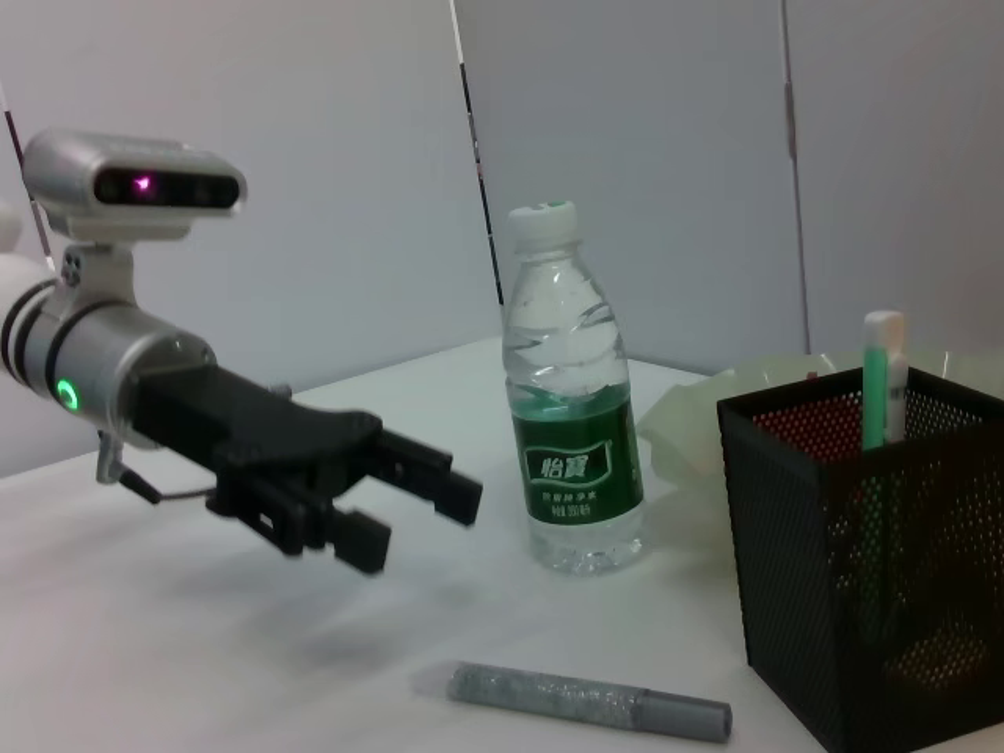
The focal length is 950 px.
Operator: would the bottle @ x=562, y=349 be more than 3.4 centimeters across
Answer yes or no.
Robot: yes
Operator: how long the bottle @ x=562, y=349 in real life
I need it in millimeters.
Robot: 181 millimeters or so.
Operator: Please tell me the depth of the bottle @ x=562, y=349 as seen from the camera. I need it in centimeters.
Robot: 44.1 centimeters from the camera.
